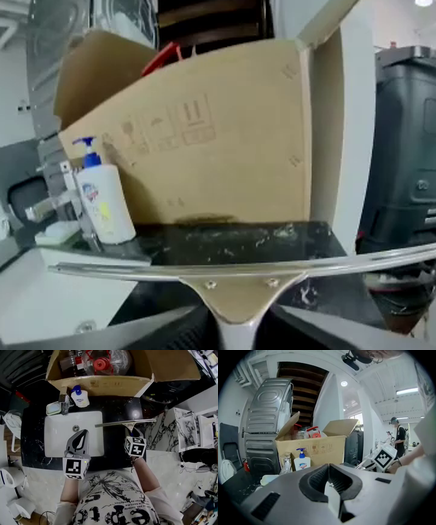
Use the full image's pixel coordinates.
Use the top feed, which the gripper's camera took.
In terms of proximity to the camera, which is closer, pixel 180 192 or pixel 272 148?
pixel 272 148

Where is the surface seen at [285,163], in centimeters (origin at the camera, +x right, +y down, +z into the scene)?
(10.5, -2.0, 27.7)

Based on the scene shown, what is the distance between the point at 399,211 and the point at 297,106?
67.8cm

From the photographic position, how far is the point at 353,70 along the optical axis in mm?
385

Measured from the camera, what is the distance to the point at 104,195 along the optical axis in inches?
11.80

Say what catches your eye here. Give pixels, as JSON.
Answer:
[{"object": "blade", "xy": [249, 270]}]

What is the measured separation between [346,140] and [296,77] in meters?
0.316

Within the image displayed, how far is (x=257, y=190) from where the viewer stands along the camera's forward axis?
0.996ft

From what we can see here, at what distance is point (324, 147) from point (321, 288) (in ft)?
1.726

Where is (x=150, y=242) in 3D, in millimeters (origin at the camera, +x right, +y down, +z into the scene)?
(-127, 119, 312)

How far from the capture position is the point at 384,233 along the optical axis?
1.779ft

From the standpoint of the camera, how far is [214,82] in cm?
25.0

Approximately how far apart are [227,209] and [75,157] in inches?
14.37

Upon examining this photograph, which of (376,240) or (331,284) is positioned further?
(376,240)

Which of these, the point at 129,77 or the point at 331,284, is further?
the point at 129,77

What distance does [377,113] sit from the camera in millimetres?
543

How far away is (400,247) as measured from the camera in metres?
0.504

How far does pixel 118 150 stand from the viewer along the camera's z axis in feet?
1.084
